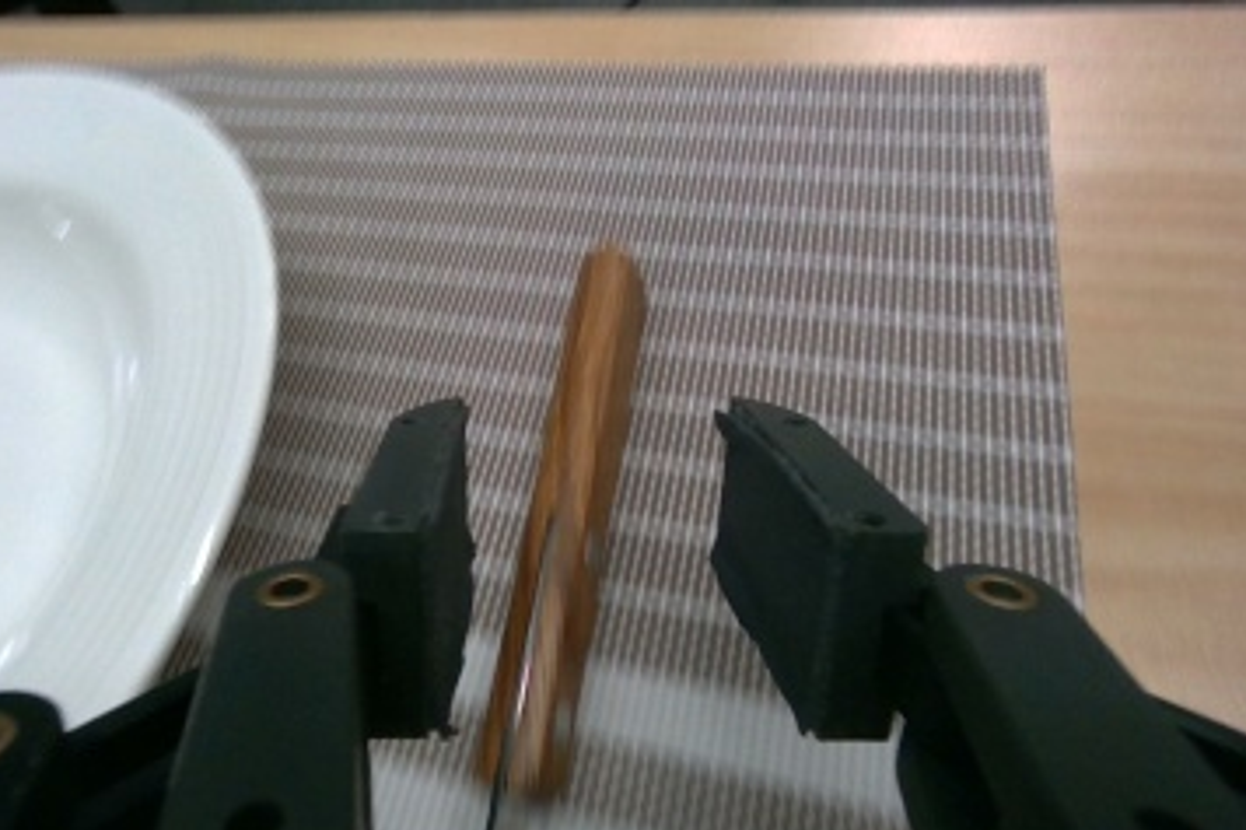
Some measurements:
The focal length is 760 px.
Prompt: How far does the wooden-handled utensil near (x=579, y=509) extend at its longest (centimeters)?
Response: approximately 10.0 centimeters

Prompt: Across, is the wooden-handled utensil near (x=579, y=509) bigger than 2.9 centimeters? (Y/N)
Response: N

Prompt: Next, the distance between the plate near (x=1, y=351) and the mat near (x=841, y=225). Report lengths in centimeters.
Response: approximately 19.1 centimeters

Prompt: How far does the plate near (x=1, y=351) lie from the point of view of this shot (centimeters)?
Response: approximately 17.7 centimeters

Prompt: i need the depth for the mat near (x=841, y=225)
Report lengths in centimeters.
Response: approximately 15.9 centimeters

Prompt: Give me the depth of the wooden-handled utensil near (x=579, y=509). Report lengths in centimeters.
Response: approximately 12.7 centimeters

